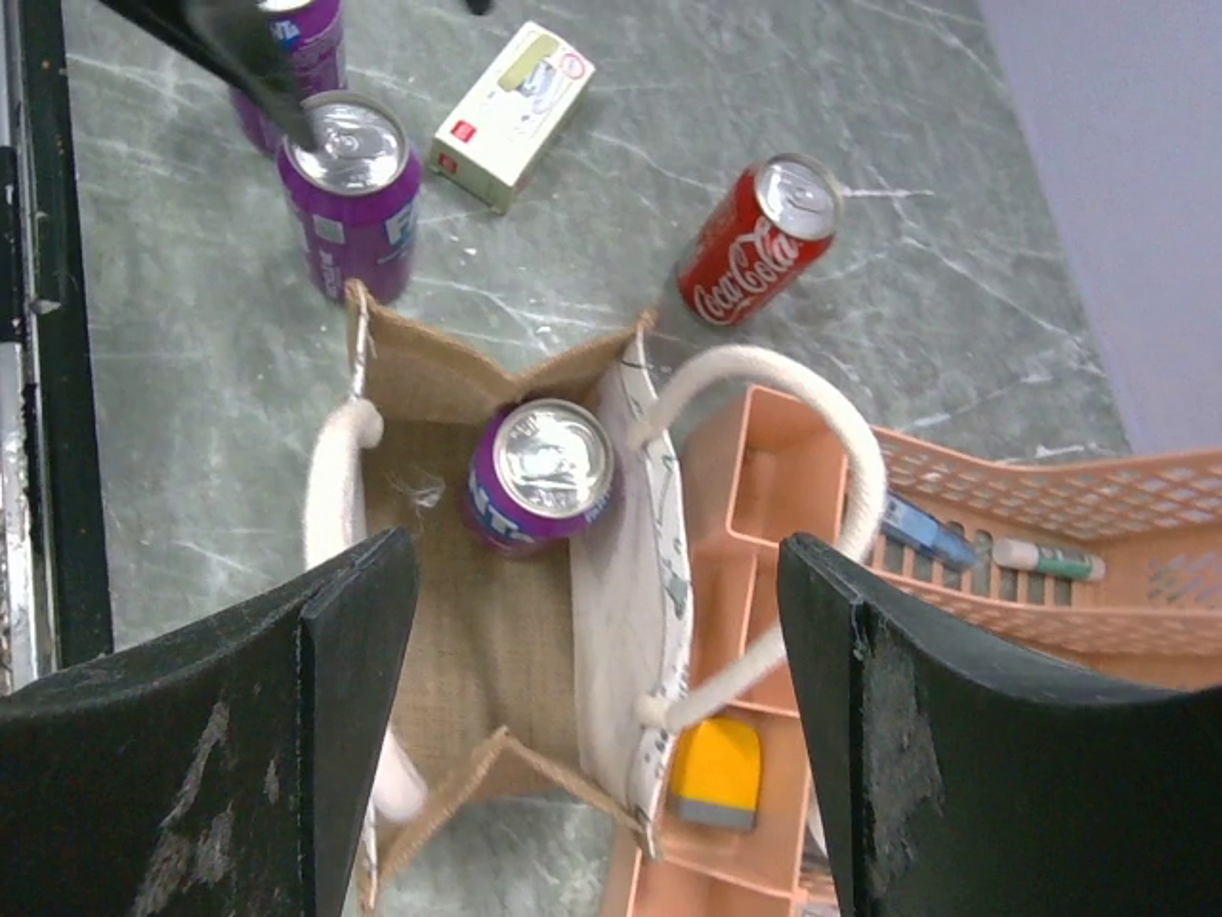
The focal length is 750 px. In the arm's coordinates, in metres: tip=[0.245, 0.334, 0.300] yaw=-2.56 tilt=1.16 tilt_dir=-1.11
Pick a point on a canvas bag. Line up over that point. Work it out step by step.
Canvas bag: pixel (489, 673)
Going straight down, the gripper lands at: (475, 613)
Gap right in the image ~ 0.009 m
Gap up in the image ~ -0.031 m
Image right, in the arm's axes = (cos(yaw), sin(yaw)) = (cos(-2.56), sin(-2.56)) = (-0.836, -0.549)
Image up, in the arm's axes = (-sin(yaw), cos(yaw)) = (0.549, -0.836)
Move = gap right * image right + gap up * image up = 0.009 * (-0.836, -0.549) + (-0.031) * (0.549, -0.836) = (-0.025, 0.021) m
New position = tip + move = (0.245, 0.334) + (-0.025, 0.021) = (0.220, 0.355) m
Length of the move = sqrt((-0.025)**2 + 0.021**2) = 0.033 m
Already lined up (within 0.02 m)? 0.033 >= 0.02, so no
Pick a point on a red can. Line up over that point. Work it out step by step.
Red can: pixel (766, 234)
Going straight down, the gripper lands at: (475, 613)
Gap right in the image ~ 0.134 m
Gap up in the image ~ 0.198 m
Image right, in the arm's axes = (cos(yaw), sin(yaw)) = (cos(-2.56), sin(-2.56)) = (-0.836, -0.549)
Image up, in the arm's axes = (-sin(yaw), cos(yaw)) = (0.549, -0.836)
Move = gap right * image right + gap up * image up = 0.134 * (-0.836, -0.549) + 0.198 * (0.549, -0.836) = (-0.003, -0.239) m
New position = tip + move = (0.245, 0.334) + (-0.003, -0.239) = (0.242, 0.095) m
Length of the move = sqrt((-0.003)**2 + (-0.239)**2) = 0.239 m
Already lined up (within 0.02 m)? 0.239 >= 0.02, so no
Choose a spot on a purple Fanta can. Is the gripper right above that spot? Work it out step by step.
Purple Fanta can: pixel (312, 42)
Going straight down, the gripper lands at: (475, 613)
Gap right in the image ~ -0.106 m
Gap up in the image ~ 0.268 m
Image right, in the arm's axes = (cos(yaw), sin(yaw)) = (cos(-2.56), sin(-2.56)) = (-0.836, -0.549)
Image up, in the arm's axes = (-sin(yaw), cos(yaw)) = (0.549, -0.836)
Move = gap right * image right + gap up * image up = -0.106 * (-0.836, -0.549) + 0.268 * (0.549, -0.836) = (0.236, -0.166) m
New position = tip + move = (0.245, 0.334) + (0.236, -0.166) = (0.481, 0.168) m
Length of the move = sqrt(0.236**2 + (-0.166)**2) = 0.289 m
Lined up (within 0.02 m)? 0.289 >= 0.02, so no
